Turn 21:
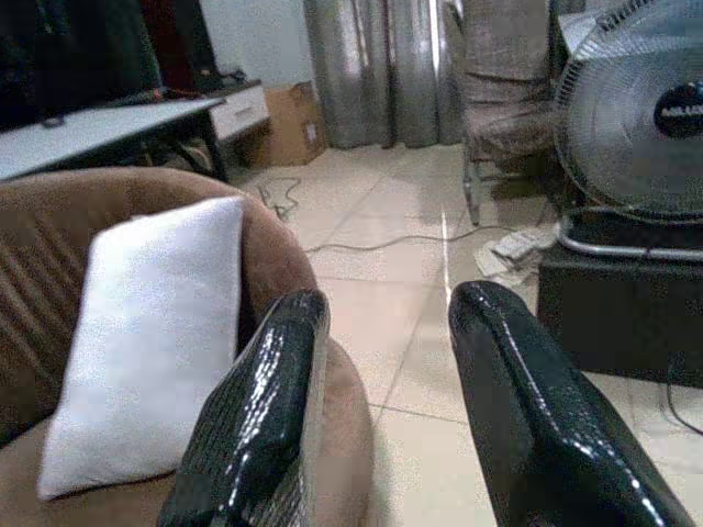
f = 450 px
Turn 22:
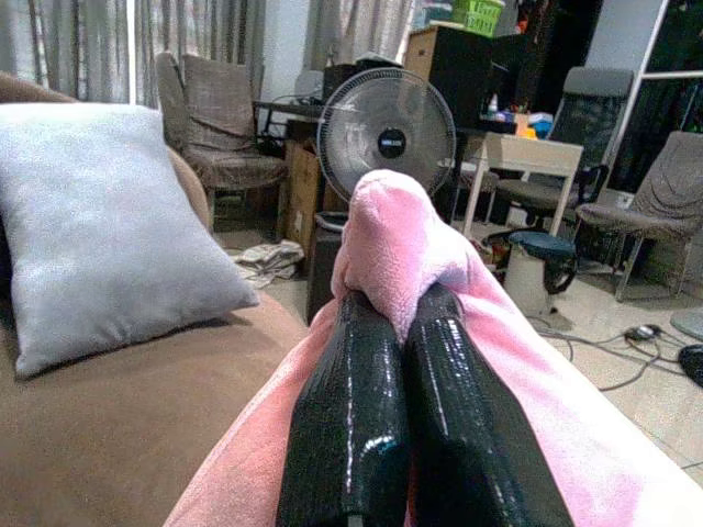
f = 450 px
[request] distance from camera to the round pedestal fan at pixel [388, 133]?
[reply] roughly 142.6 centimeters
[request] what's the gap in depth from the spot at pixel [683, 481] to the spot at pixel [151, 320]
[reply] roughly 44.6 centimeters
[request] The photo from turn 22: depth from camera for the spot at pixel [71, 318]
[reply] roughly 48.3 centimeters
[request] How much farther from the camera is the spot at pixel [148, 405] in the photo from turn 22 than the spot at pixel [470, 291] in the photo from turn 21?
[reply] 35.3 centimeters
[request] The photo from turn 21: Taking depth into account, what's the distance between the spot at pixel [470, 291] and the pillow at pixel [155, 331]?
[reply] roughly 58.0 centimeters
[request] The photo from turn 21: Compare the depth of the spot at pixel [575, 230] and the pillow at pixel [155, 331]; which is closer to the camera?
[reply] the pillow at pixel [155, 331]
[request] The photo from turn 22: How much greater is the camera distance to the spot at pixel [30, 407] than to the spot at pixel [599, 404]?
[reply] roughly 32.1 centimeters
